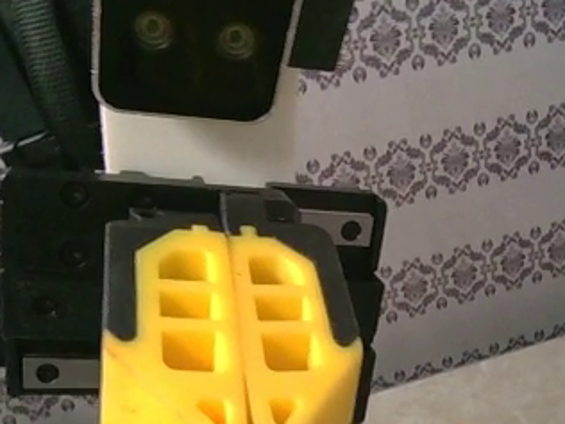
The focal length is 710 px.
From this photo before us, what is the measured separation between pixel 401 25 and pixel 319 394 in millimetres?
604

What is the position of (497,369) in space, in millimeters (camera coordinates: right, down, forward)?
(225, 164, 715)

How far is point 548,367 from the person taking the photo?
0.70 metres

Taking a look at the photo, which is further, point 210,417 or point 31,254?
point 31,254

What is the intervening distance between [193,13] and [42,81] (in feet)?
0.32

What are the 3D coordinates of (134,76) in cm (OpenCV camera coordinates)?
(-3.4, -3.1, 16.6)

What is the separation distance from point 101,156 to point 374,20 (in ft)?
1.59

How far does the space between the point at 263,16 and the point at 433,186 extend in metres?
0.60

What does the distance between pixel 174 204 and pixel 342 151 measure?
53.9cm

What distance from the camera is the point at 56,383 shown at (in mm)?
194

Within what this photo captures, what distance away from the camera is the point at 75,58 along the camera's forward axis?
9.13 inches

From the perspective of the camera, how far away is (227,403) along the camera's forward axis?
121 mm

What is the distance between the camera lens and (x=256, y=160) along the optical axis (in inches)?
7.59

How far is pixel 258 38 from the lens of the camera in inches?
6.41

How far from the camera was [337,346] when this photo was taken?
13.7cm

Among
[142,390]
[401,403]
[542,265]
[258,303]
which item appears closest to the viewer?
[142,390]

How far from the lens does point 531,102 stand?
735mm

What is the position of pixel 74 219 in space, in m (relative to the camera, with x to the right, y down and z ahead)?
(-0.051, 0.002, 0.174)

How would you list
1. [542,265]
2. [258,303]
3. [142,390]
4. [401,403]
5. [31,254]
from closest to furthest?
[142,390] < [258,303] < [31,254] < [401,403] < [542,265]

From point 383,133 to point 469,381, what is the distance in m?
0.27

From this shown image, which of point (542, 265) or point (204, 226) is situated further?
point (542, 265)

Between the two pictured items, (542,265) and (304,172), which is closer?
(304,172)

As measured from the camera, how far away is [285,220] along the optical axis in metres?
0.17
